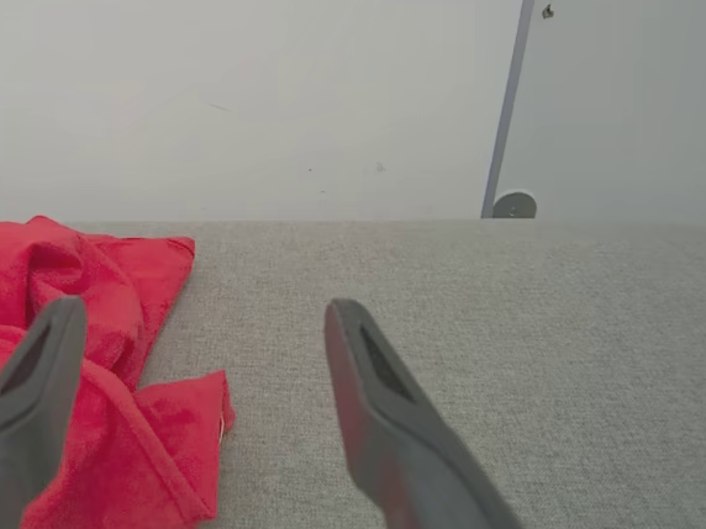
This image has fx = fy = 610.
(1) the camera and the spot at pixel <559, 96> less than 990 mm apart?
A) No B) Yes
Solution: B)
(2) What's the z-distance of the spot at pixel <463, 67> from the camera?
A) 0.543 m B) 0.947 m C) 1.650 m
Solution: A)
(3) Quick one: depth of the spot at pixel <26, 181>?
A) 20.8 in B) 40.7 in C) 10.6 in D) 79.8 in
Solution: A)
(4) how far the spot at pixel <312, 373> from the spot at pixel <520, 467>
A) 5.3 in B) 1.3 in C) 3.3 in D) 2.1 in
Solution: C)
